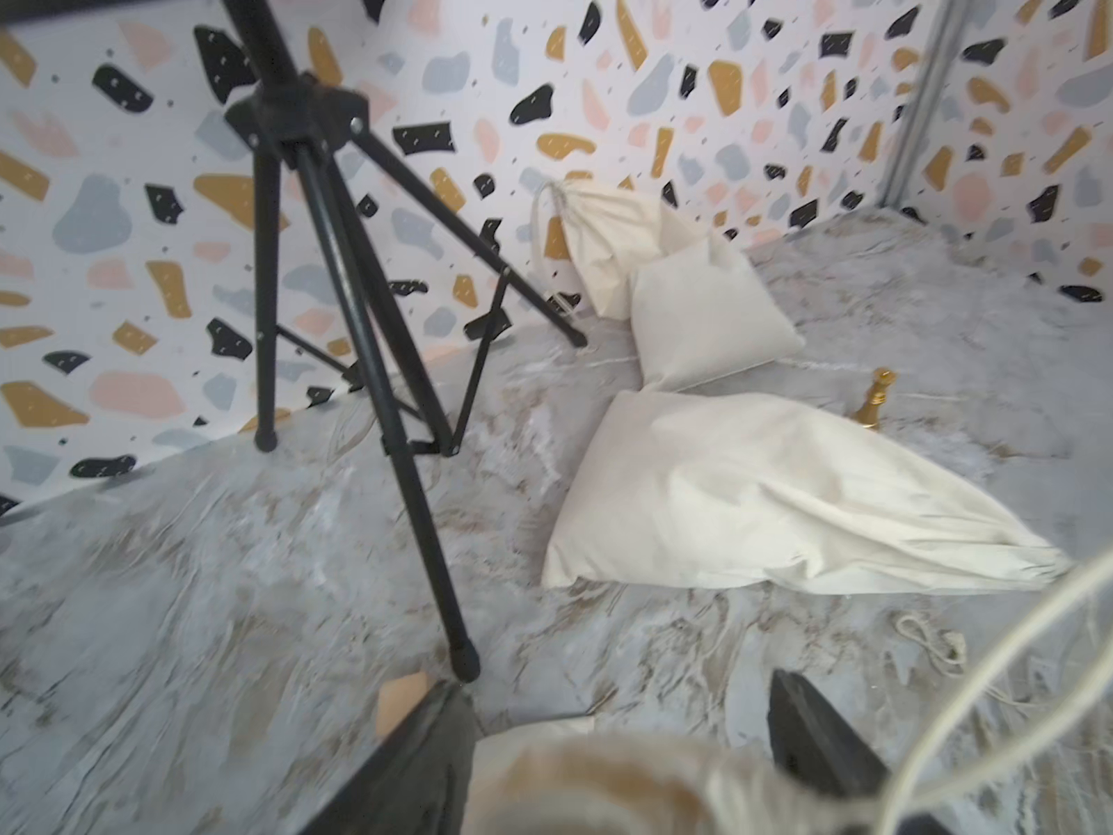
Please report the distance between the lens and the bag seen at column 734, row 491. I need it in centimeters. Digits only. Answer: 29.6
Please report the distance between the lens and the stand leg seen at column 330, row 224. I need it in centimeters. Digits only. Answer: 23.2
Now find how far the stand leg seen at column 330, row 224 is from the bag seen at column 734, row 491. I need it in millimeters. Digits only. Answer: 261
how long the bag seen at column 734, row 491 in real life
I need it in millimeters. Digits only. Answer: 260
